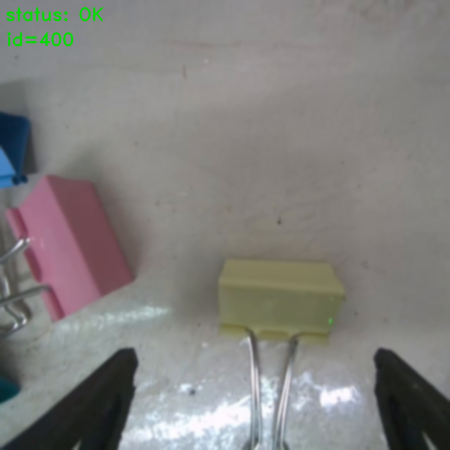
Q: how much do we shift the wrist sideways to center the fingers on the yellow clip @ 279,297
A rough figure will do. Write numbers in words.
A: Right: one centimetre
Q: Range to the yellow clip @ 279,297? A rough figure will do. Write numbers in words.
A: Ten centimetres
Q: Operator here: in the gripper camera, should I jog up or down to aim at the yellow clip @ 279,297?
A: Up
